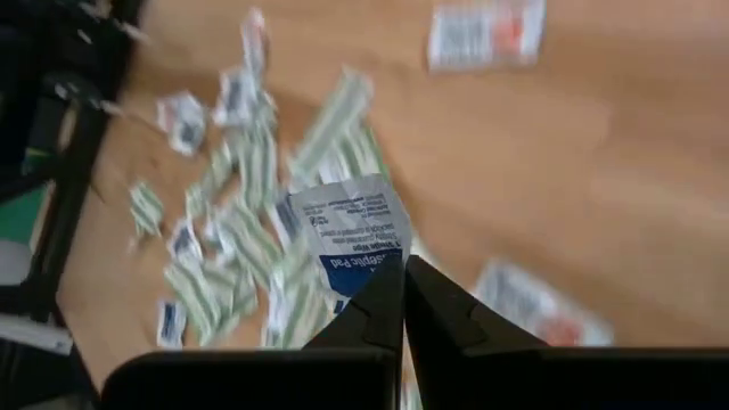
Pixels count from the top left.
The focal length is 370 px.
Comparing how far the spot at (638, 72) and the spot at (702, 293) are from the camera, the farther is the spot at (638, 72).
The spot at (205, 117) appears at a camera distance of 37.7 centimeters.
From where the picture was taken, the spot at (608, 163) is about 17.1 centimeters away.
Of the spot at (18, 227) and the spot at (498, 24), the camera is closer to the spot at (498, 24).
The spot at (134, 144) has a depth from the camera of 46.6 centimeters.
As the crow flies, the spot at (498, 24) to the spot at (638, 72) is 7.7 centimeters.
